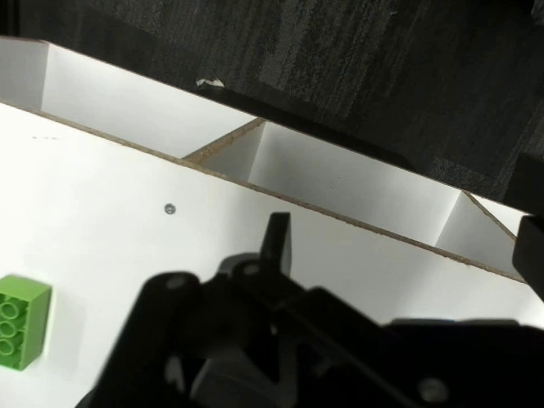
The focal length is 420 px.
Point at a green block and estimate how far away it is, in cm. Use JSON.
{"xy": [18, 296], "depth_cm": 28.6}
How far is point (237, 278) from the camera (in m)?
0.11
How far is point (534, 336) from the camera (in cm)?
9.2
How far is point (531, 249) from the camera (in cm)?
14.8
